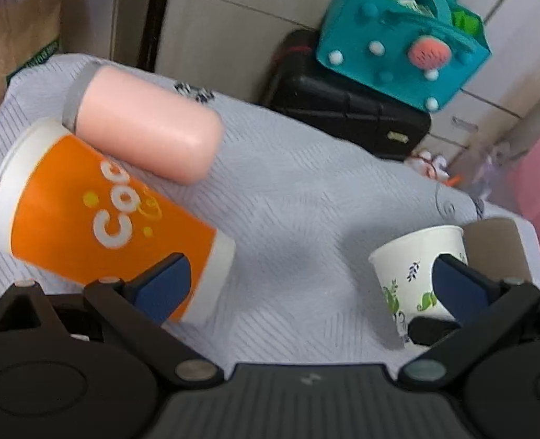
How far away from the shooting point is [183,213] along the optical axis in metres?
0.220

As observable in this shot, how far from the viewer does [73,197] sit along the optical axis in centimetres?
18.3

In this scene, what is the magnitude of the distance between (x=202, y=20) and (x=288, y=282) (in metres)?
0.729

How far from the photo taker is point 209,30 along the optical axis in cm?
81.9

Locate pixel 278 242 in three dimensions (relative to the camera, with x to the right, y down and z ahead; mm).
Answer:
(6, 17, 298)

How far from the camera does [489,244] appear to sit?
28.9 cm

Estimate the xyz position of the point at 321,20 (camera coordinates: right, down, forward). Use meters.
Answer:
(0.108, -0.438, 0.777)

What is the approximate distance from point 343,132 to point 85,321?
73.5 centimetres

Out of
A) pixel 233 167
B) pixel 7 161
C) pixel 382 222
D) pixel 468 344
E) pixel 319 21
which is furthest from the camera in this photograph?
pixel 319 21

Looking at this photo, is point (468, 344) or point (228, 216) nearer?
point (468, 344)

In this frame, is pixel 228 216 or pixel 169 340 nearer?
pixel 169 340

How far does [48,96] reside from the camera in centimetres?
28.3

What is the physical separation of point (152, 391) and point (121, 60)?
1.200 metres

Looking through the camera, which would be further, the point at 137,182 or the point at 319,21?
the point at 319,21

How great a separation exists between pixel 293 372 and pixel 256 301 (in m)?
0.207

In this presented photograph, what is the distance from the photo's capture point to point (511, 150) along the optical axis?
0.997 m

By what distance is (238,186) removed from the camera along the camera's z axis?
308mm

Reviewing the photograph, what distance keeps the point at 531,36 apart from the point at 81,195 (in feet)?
3.333

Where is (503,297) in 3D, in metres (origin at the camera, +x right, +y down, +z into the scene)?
(0.056, 0.021, 0.082)

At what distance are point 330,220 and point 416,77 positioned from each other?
1.590ft

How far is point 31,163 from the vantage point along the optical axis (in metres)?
0.176

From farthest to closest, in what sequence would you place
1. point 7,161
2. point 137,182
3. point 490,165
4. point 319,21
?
point 490,165
point 319,21
point 137,182
point 7,161

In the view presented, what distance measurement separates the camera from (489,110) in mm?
960
